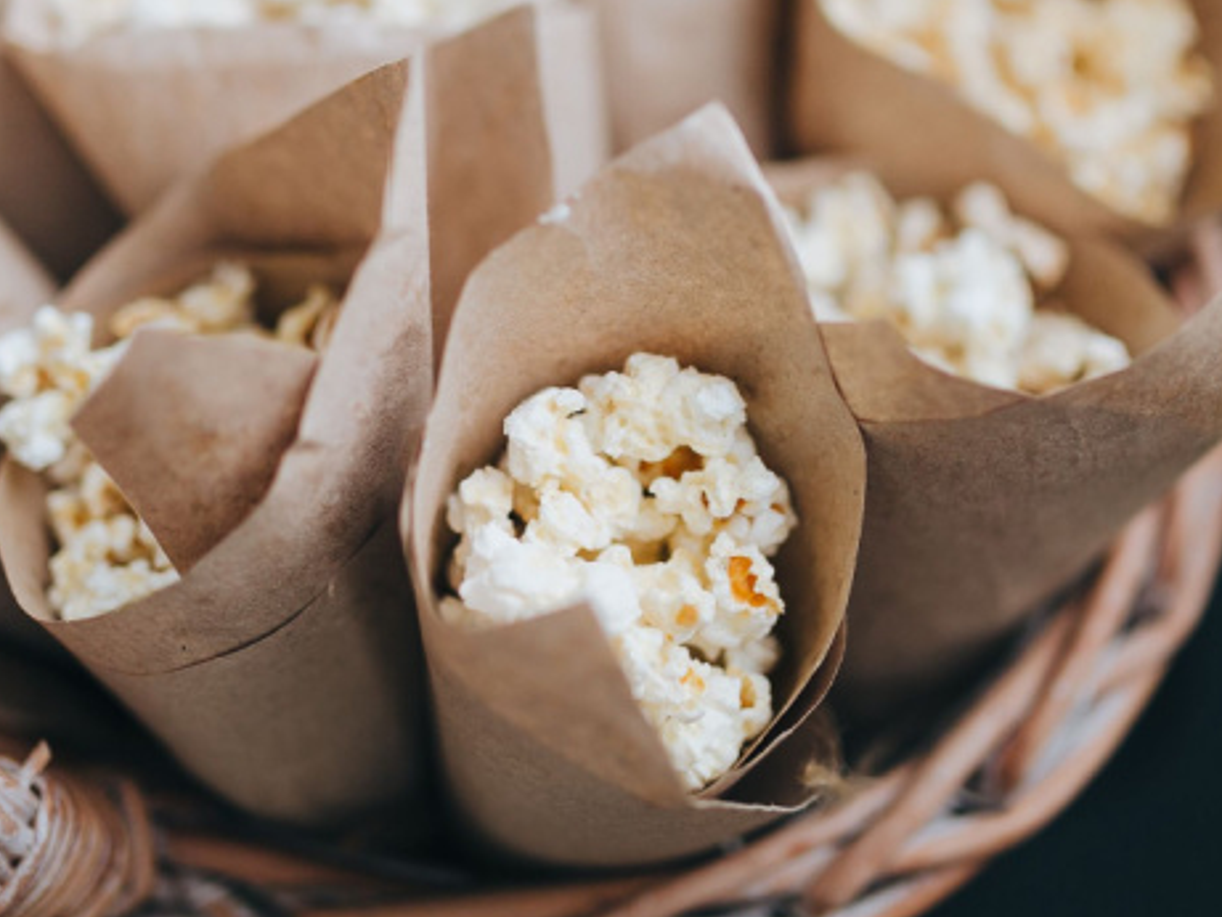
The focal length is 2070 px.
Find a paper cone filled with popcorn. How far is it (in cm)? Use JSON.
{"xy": [239, 462], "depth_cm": 38.9}
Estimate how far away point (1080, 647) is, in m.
0.468
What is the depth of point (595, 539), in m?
0.396
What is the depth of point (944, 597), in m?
0.456
